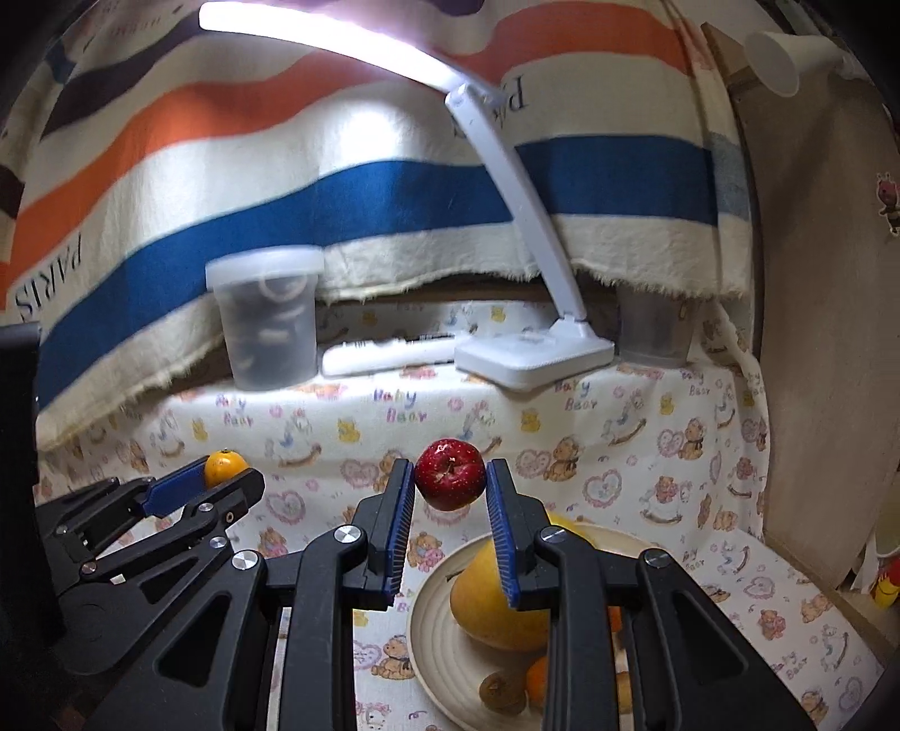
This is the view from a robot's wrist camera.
As the camera sees it, getting the small red apple at column 450, row 474 to the striped cloth at column 337, row 213 takes a move of 92 millimetres to the left, 167 millimetres up and 133 millimetres forward.
from the camera's view, the small red apple at column 450, row 474 is, relative to the grey cup, on the left.
In image terms, the vertical direction the white desk lamp must move to reach the striped cloth at column 337, row 213 is up.
Pushing the white desk lamp to the large yellow apple at column 489, row 602 moves it, in depth from the camera, closer
In this photo, the way the grey cup must go, left or right, to reach the large yellow apple at column 489, row 602 is left.
Along the image's vertical axis, the grey cup is displaced from the cream plate at column 436, row 629 in this direction: up.
Judged by distance to the camera, the small red apple at column 450, row 474 versus the cream plate at column 436, row 629 is closer.
versus the small red apple at column 450, row 474, the grey cup in camera depth: farther
